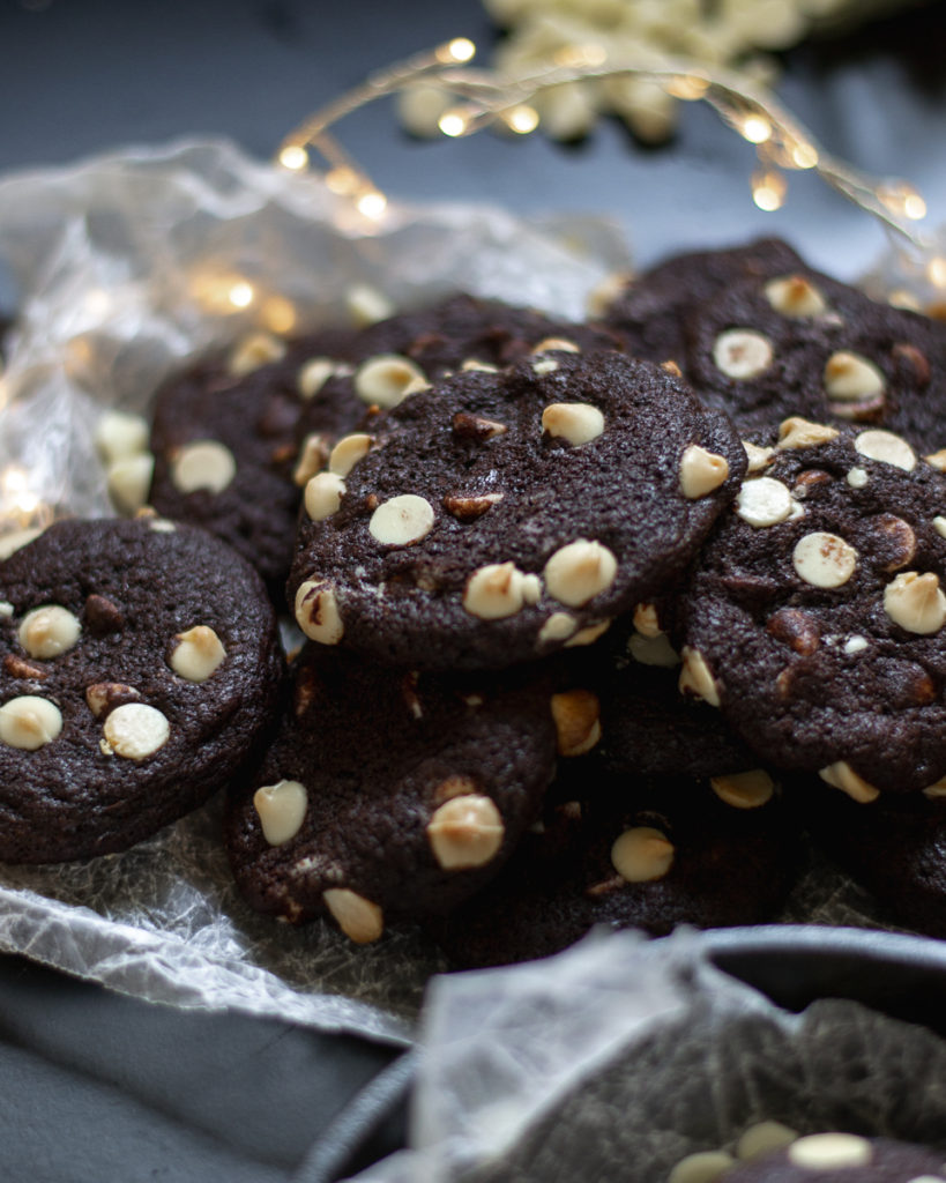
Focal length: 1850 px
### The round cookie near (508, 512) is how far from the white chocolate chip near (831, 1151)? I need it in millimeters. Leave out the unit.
103

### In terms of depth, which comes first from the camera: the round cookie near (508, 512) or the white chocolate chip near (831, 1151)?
white chocolate chip

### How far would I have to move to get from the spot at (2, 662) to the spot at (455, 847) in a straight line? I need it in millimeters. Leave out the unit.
84

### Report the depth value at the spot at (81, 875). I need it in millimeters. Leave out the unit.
299

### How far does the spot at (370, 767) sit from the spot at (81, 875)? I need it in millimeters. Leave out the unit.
53

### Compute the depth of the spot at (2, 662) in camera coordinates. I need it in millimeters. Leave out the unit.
301

